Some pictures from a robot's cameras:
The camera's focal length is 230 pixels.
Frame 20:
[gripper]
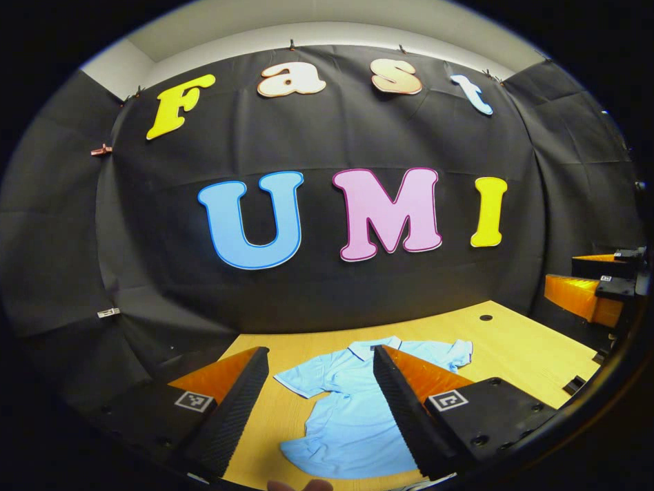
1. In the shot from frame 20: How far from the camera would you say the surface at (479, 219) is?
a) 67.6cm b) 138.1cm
a)
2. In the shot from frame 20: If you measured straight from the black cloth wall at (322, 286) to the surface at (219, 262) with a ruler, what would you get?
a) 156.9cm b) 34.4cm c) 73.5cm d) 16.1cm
b)
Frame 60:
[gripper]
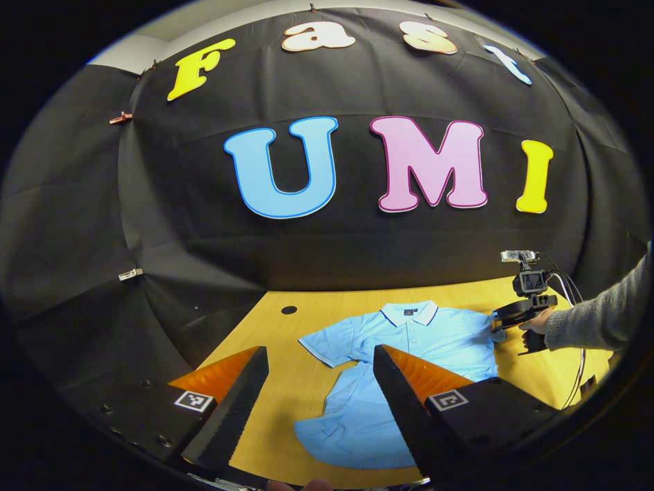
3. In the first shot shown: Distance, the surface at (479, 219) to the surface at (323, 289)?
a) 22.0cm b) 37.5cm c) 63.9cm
c)
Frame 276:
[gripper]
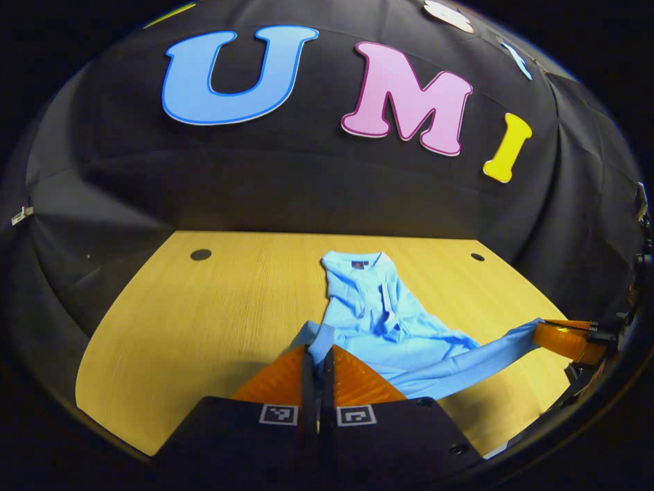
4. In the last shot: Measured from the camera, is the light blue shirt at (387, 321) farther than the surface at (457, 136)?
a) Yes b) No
b)
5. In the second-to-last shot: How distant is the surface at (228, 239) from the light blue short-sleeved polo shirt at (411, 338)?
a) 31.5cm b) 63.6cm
b)
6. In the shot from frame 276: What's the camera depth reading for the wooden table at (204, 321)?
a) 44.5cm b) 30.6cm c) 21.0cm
b)
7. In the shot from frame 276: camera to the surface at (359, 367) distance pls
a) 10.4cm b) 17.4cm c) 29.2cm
a)
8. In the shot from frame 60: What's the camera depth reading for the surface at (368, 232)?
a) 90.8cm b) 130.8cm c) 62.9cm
c)
